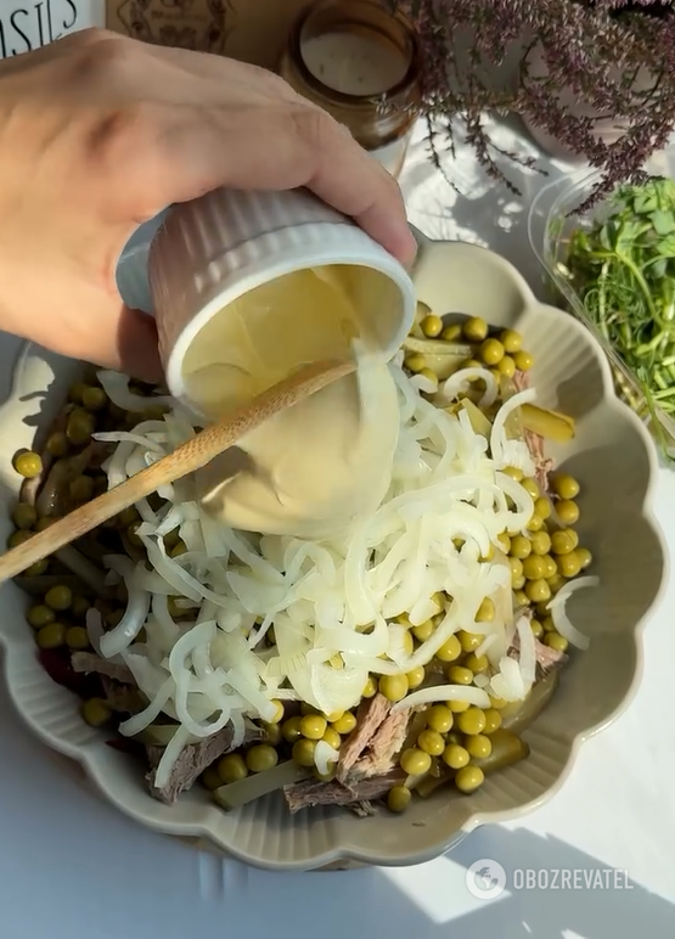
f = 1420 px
How wide is the mayonnaise, so I know how far to open the claw?

60 mm.

How wide is the salad, so I know how far to open the claw?

205 mm.

What's the span of the shredded meat seen at (x=339, y=792) along its longest direction?

42 mm.

